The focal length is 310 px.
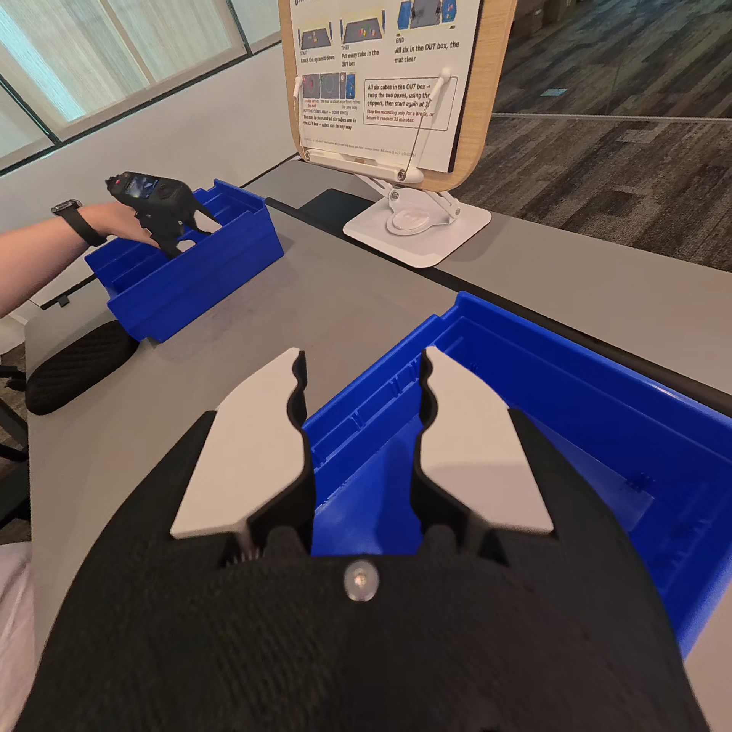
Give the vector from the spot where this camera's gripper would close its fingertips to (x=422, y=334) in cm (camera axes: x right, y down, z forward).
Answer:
(5.0, -2.0, 12.0)

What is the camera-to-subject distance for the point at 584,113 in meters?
2.12

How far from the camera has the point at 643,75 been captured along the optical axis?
2.23 m

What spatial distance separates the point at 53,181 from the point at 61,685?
3129mm

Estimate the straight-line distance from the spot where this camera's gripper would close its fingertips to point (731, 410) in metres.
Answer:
0.33

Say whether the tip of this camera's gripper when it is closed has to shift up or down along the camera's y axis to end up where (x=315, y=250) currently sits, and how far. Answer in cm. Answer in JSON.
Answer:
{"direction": "up", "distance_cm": 20.5}

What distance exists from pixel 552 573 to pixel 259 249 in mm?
580

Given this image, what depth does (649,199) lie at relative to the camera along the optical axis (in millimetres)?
1460

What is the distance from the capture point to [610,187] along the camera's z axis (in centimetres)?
158.1

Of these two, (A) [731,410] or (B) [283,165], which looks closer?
(A) [731,410]

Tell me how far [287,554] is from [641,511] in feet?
0.97

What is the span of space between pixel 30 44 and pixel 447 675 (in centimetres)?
324.9

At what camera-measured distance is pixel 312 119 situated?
43.7 centimetres

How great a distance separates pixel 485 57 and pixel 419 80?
2.70 inches

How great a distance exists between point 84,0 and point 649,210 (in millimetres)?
3347

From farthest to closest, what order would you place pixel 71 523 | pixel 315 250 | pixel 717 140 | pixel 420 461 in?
1. pixel 717 140
2. pixel 315 250
3. pixel 71 523
4. pixel 420 461

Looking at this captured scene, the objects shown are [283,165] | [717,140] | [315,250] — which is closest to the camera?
[315,250]

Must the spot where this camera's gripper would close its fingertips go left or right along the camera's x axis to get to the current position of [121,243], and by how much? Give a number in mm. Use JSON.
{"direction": "left", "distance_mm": 443}

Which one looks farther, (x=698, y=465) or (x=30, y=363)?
(x=30, y=363)

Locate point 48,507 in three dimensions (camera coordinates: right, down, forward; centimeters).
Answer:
(-38.7, 17.2, 37.5)

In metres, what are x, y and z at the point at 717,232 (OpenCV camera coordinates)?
(1.427, -0.541, 1.246)

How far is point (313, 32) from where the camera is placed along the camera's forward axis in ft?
1.24

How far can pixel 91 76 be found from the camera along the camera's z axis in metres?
1.99

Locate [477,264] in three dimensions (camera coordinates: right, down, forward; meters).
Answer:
(0.159, -0.146, 0.439)

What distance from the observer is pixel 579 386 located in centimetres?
22.9

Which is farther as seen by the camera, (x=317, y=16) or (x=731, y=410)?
(x=317, y=16)

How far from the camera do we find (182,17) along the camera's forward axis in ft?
6.91
